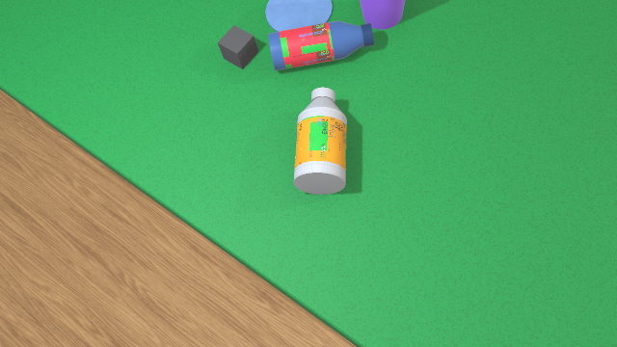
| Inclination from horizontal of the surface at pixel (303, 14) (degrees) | 0 |
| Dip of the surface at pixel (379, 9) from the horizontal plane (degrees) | 84 |
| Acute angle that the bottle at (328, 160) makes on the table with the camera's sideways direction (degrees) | 87 |
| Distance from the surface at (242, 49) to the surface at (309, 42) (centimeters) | 9.4 |
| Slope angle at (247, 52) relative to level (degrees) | 89 |
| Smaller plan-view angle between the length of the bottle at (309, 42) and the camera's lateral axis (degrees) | 8 |
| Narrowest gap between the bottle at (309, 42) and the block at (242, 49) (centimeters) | 2.1 |
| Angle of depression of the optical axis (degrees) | 63 |
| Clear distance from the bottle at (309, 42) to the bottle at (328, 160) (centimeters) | 5.7 |
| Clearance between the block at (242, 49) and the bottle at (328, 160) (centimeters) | 12.1 |
